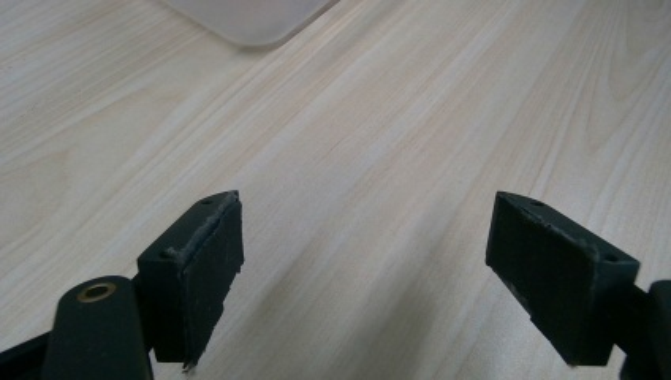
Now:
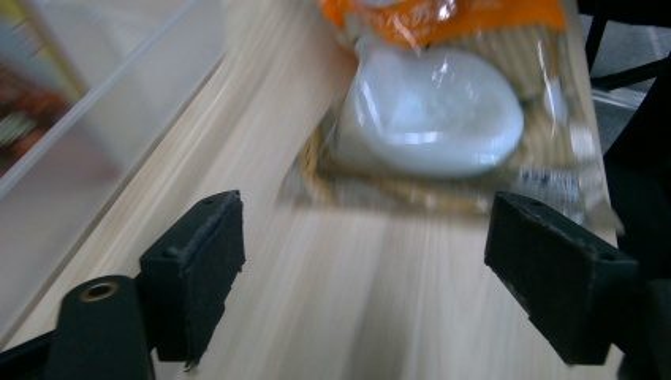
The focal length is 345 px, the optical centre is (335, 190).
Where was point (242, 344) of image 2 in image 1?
[444, 73]
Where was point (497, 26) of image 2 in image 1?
out of view
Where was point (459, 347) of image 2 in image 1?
[609, 119]
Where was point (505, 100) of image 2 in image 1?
out of view
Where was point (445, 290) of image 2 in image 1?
[603, 88]
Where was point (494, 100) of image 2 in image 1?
out of view
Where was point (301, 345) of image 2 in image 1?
[485, 85]
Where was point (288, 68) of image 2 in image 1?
out of view
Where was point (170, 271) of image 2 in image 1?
on the gripper
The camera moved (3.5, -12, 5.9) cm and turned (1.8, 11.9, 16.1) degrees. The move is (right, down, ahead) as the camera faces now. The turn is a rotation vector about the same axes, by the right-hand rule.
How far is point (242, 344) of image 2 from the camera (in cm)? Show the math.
Same point in image 1: (444, 73)
Lens distortion: small
Corrected for the turn = (444, 73) rotated by (-1.8, -11.9, -16.1) degrees = (336, 74)
Shift in y = 74 - 344 = -270 px
Pixels from centre = 74 - 190 = -116 px
Depth = (focal length * move down - pixels from centre * move ahead) / shift = (345 * (-12) - (-116) * 5.9) / (-270) = (-4140 - (-684.4)) / (-270) = -3455.6 / (-270) = 12.8 cm
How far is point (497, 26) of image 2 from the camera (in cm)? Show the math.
Same point in image 1: out of view, so can't triangulate
Depth by eye ~ 18.5 cm
